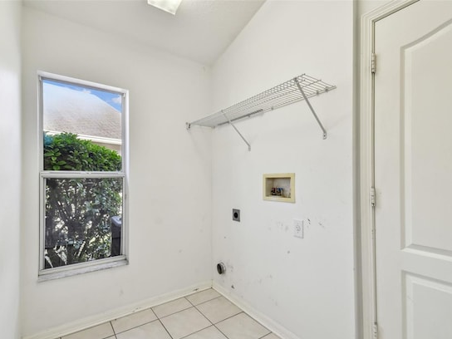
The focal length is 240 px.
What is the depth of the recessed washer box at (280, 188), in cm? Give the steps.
Endpoints: (262, 188), (295, 188)
True size ≈ 26.9 cm
Size in the image = 295 - 262 = 33 px
Depth = focal length · true size / size in the image = 240 · 26.9 / 33 = 195.6 cm
